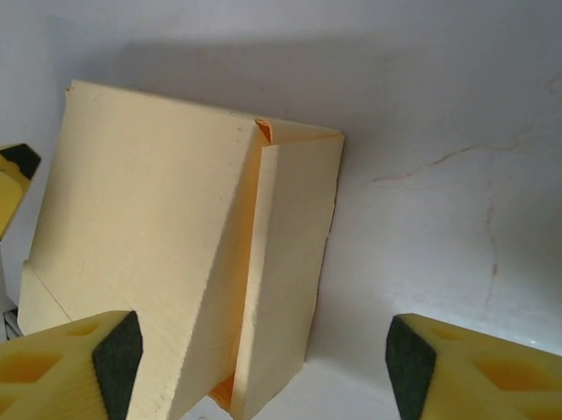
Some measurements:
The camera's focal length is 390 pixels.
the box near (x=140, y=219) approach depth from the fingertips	5.3 centimeters
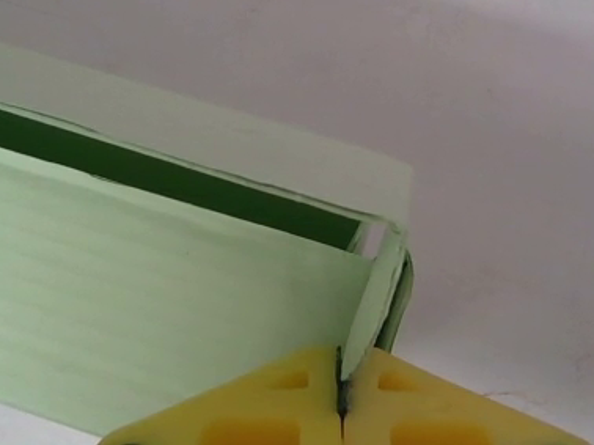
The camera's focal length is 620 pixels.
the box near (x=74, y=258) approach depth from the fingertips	1.1 centimeters
